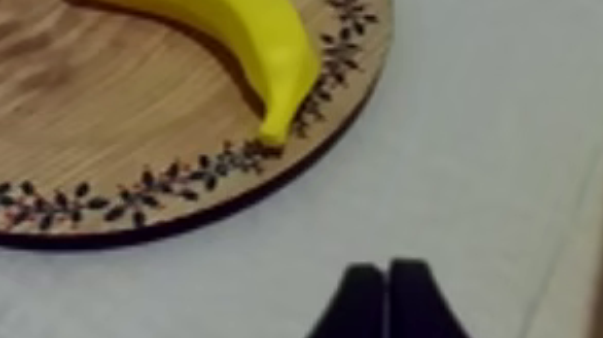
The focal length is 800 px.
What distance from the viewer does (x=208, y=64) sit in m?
0.36

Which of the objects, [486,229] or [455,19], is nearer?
[486,229]

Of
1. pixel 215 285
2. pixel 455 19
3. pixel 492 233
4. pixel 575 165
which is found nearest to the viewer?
pixel 215 285

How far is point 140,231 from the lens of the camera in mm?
294

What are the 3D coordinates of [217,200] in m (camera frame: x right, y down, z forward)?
(-0.032, 0.012, 0.303)

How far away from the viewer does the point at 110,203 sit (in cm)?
30.0

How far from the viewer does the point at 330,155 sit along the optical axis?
0.34m

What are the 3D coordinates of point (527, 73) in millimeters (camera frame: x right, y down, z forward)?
(113, -48, 388)

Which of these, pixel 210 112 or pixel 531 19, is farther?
pixel 531 19

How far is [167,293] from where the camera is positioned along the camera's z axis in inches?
11.47

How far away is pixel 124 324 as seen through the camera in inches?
11.08

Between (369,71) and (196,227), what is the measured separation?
4.21 inches

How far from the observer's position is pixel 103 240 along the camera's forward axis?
300mm

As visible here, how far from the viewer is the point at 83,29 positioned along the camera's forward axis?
1.198 feet

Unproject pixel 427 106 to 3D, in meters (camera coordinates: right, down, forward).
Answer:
(0.058, -0.029, 0.366)

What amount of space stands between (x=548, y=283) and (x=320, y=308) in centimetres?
9.5

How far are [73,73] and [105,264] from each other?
3.89 inches

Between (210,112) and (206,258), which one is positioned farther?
(210,112)

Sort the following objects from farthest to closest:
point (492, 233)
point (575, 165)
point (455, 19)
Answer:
point (455, 19) > point (575, 165) > point (492, 233)

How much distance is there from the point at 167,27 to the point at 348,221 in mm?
130

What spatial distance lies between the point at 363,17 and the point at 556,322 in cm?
17.0

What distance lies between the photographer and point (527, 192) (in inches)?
13.45

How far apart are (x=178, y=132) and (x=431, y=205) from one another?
0.11 m
